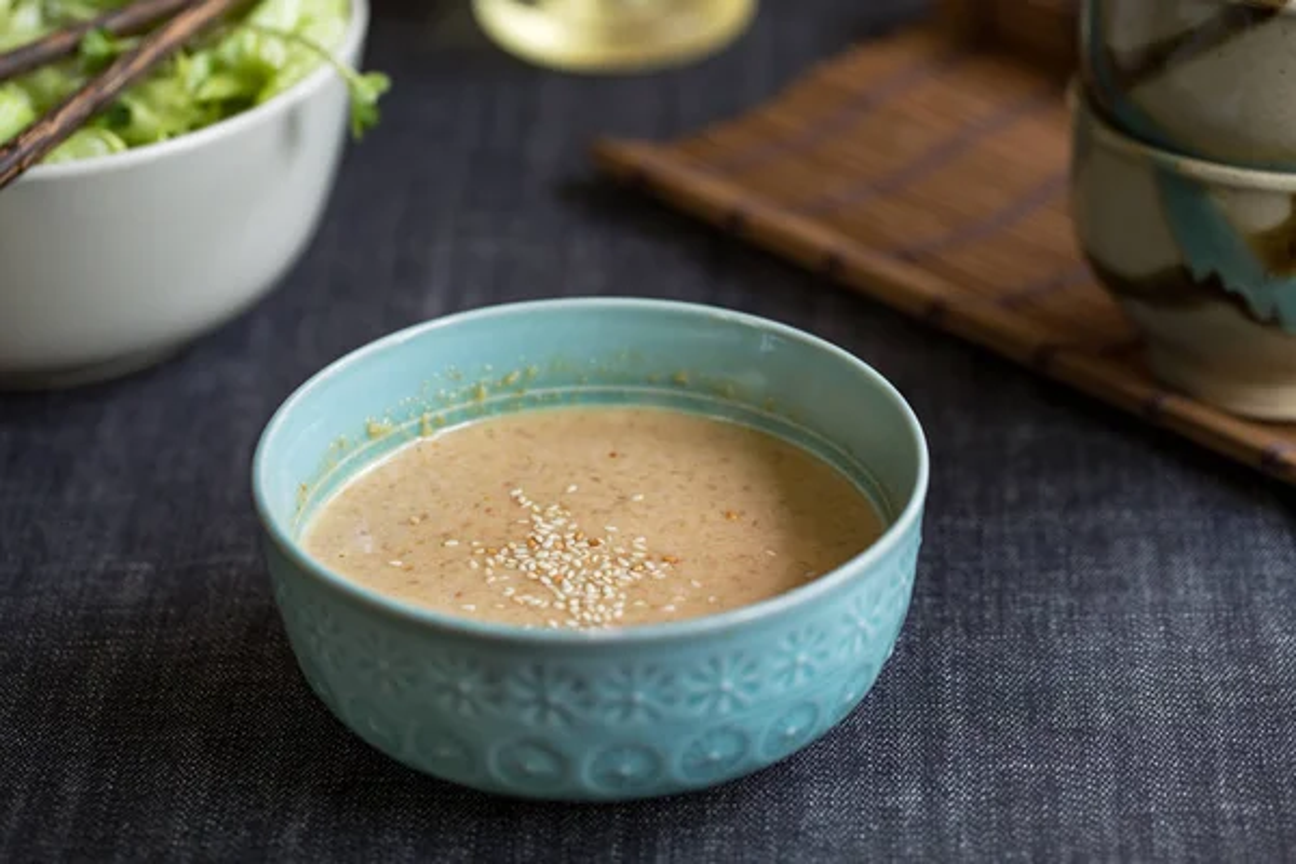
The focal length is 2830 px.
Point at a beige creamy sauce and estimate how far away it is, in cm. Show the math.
Position in the image: (595, 517)
Endpoints: (309, 525), (875, 513)
Size in pixels = sqrt((875 - 309)**2 + (525 - 513)**2) = 566 px
Physical size ~ 11.0 cm
Distance from the camera = focal length * physical size / size in pixels = 2830 * 11.0 / 566 = 55.0 cm
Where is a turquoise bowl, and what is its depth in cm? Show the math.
Position in the image: (590, 677)
Endpoints: (273, 560), (914, 554)
Size in pixels = sqrt((914 - 273)**2 + (560 - 554)**2) = 641 px
Physical size ~ 11.3 cm
Distance from the camera = focal length * physical size / size in pixels = 2830 * 11.3 / 641 = 49.9 cm
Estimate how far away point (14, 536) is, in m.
0.613
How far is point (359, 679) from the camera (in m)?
0.497
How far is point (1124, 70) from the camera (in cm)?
59.5
